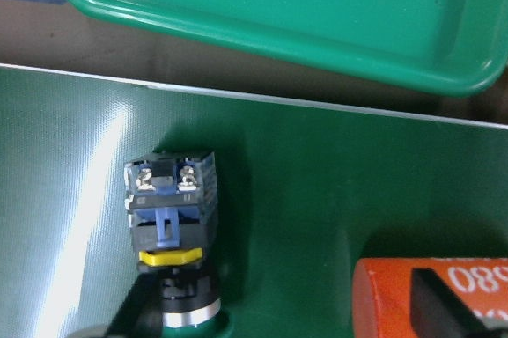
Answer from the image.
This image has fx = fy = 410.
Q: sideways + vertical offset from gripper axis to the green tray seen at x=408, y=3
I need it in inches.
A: right by 3.1, up by 4.9
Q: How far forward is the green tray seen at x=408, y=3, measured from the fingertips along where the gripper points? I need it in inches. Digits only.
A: 3.8
